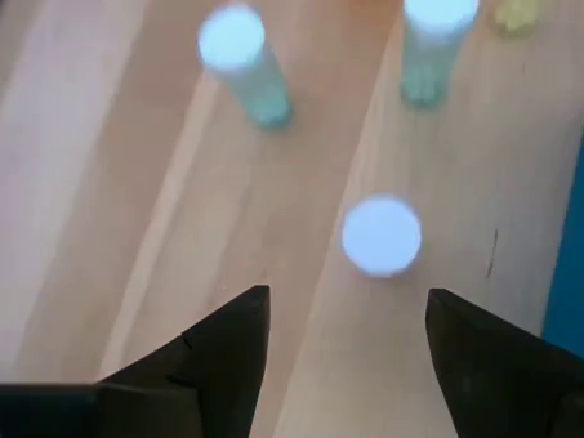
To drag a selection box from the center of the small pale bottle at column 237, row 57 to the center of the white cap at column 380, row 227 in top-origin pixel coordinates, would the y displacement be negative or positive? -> positive
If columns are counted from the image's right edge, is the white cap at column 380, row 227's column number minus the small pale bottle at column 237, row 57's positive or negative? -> negative
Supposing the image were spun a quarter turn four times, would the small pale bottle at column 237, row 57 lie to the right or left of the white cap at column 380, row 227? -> left
